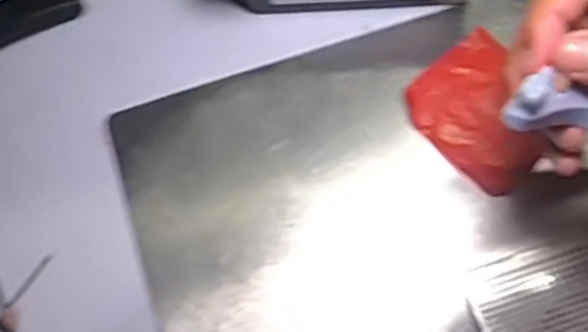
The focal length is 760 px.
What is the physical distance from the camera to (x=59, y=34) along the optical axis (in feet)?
1.450

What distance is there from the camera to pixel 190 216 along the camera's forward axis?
404 mm

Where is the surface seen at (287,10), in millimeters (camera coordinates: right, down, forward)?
(-4, -91, 444)

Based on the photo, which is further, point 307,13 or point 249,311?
point 307,13

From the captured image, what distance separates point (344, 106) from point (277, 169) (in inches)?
2.03

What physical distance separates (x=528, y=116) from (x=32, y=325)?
0.854ft

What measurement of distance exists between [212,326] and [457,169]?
6.01 inches

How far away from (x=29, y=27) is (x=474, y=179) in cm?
27.0

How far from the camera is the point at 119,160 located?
0.418 m

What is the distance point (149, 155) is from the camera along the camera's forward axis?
42.0cm

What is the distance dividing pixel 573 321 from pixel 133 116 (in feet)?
0.826

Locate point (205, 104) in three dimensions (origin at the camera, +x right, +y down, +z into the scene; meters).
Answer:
(-0.050, -0.035, 0.429)

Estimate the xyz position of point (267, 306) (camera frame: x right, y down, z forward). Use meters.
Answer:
(-0.013, 0.070, 0.380)

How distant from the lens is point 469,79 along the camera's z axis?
0.424m

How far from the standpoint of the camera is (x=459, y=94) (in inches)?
16.58

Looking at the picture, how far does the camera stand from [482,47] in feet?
1.404

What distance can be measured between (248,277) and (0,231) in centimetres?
13.6

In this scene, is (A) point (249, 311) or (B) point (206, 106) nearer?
(A) point (249, 311)

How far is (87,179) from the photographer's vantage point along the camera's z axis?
413mm

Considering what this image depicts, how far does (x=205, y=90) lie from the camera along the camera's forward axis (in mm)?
431
